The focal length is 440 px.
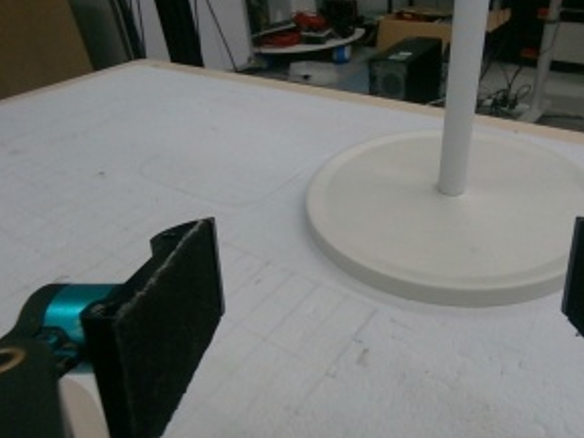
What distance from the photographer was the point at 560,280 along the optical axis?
0.223m

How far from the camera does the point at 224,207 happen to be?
0.342 metres

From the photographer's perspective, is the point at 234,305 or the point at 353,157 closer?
the point at 234,305

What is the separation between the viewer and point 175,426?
197 millimetres

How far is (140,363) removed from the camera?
6.8 centimetres

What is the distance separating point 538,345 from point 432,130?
0.770 ft

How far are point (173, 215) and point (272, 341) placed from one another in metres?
0.152

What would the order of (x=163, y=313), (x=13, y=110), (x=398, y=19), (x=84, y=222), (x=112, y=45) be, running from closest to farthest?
(x=163, y=313) → (x=84, y=222) → (x=13, y=110) → (x=112, y=45) → (x=398, y=19)

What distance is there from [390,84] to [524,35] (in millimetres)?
1526

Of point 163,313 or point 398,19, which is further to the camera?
point 398,19

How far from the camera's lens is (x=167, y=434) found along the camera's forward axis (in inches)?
7.66

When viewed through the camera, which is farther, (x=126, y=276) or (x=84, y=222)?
(x=84, y=222)

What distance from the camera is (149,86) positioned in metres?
0.632

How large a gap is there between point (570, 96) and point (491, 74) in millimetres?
508

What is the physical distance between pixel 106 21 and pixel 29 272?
7.425 feet

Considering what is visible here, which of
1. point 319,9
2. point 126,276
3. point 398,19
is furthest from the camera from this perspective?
point 319,9

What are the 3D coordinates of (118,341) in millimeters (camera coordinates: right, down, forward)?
(-24, 17, 64)

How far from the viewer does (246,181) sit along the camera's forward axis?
1.220ft

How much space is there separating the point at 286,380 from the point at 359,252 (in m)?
0.087

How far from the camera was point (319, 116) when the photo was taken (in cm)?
47.2

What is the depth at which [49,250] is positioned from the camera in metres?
0.323

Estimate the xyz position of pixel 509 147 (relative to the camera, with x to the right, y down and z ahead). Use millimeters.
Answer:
(180, -60, 344)

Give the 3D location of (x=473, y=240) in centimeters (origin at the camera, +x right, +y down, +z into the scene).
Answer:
(10.9, 1.3, 25.4)
